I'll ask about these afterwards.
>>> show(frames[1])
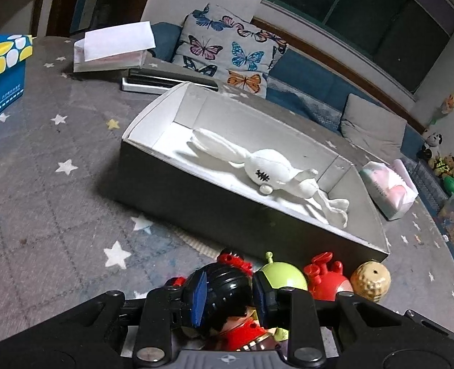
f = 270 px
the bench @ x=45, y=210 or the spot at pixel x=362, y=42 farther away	the spot at pixel x=362, y=42
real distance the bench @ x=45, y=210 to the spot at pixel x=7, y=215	4 cm
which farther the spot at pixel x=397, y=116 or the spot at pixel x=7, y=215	the spot at pixel x=397, y=116
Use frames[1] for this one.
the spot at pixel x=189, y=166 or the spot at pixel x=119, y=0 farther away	the spot at pixel x=119, y=0
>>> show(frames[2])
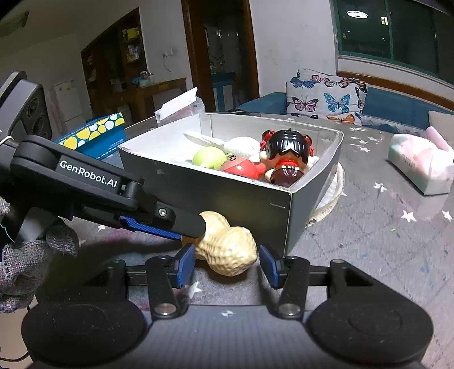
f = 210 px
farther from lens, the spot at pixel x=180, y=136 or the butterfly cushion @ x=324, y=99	the butterfly cushion @ x=324, y=99
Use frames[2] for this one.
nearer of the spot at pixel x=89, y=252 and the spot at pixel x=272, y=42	the spot at pixel x=89, y=252
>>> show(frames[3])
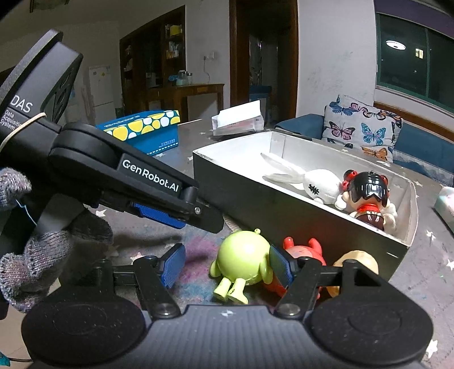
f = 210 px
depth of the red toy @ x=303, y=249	16 cm
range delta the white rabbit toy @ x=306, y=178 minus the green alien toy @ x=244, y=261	13 cm
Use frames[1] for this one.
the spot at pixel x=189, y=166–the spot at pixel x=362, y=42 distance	292 cm
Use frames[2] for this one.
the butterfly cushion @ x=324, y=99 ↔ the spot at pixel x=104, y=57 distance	414 cm
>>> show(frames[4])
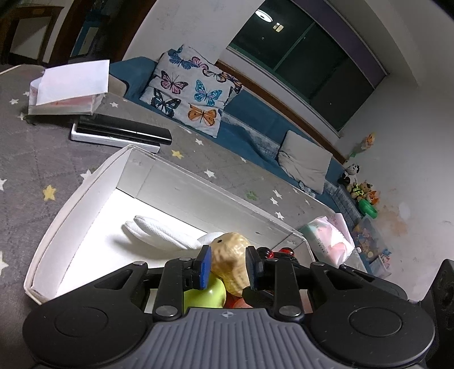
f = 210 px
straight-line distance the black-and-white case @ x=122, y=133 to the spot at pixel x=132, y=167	11 cm
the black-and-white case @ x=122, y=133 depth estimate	29 cm
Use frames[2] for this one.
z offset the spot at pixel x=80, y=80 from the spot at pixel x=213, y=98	49 cm
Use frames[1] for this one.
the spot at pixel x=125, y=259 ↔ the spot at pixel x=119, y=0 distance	360 cm
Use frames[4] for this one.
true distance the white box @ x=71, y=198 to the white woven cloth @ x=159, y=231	8 cm
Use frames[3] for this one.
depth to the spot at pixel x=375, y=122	123 cm
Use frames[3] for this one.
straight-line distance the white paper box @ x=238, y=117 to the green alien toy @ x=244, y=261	43 cm
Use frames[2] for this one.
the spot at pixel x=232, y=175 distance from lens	17 cm
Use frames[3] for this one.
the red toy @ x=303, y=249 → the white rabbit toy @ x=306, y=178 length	16 cm
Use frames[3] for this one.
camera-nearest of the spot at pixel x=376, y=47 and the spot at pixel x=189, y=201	the spot at pixel x=189, y=201
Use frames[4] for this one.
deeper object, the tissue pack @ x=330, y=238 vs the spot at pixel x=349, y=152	the spot at pixel x=349, y=152
